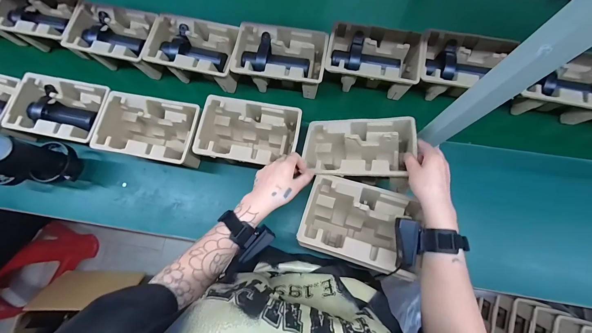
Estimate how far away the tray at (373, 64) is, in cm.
66.9
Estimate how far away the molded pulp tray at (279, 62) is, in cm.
68.0
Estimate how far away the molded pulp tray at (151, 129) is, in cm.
63.8
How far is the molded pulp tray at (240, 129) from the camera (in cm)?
63.1
